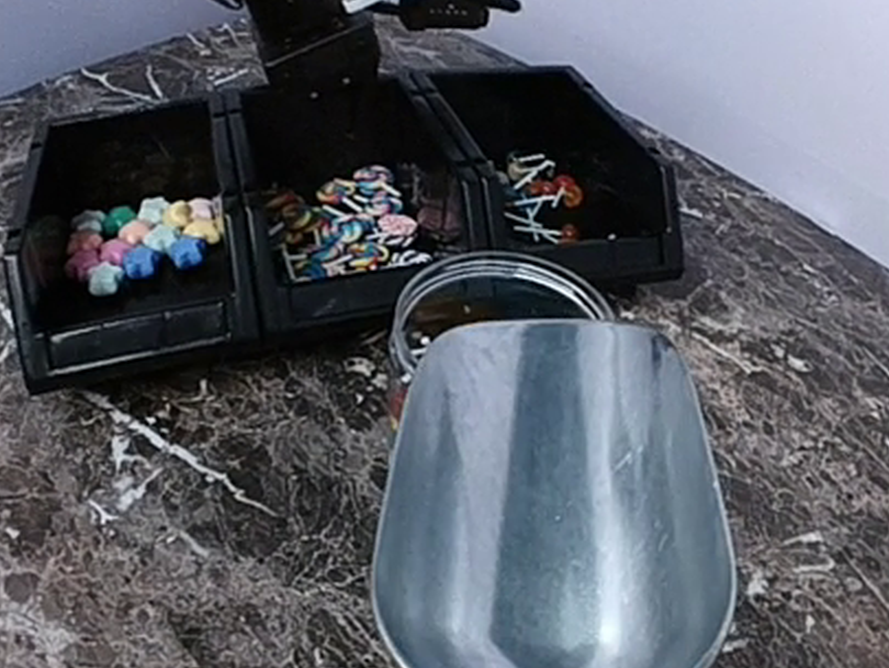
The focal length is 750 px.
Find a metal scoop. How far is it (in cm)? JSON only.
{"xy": [554, 574], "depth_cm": 13.0}
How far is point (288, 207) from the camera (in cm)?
44.0
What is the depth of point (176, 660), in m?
0.256
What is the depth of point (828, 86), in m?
0.536
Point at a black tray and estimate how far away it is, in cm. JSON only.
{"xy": [91, 161], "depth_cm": 39.4}
